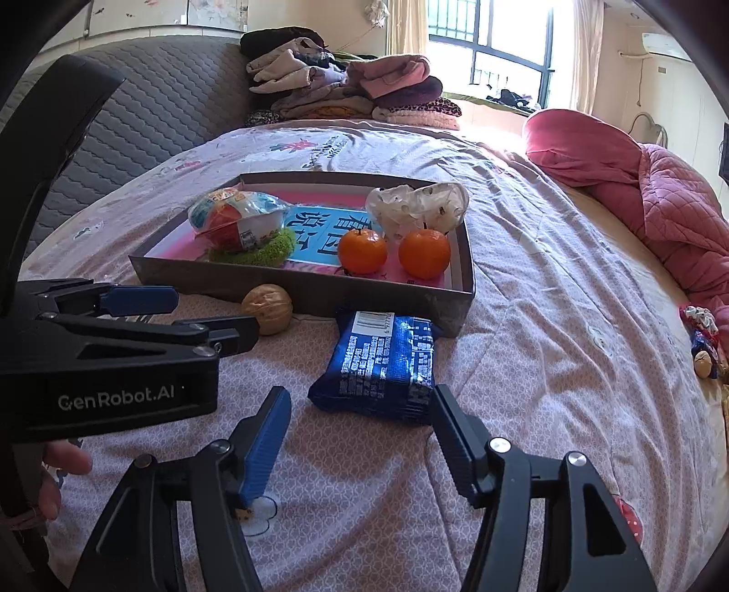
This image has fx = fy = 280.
What does the blue foil snack packet at (381, 362) measure across? Answer in a sentence.

The estimated width of the blue foil snack packet at (381, 362) is 4.9 centimetres.

What's the camera depth reading for the blue foil snack packet at (381, 362)? Answer in a sentence.

Judging by eye, the blue foil snack packet at (381, 362) is 13.3 centimetres from the camera.

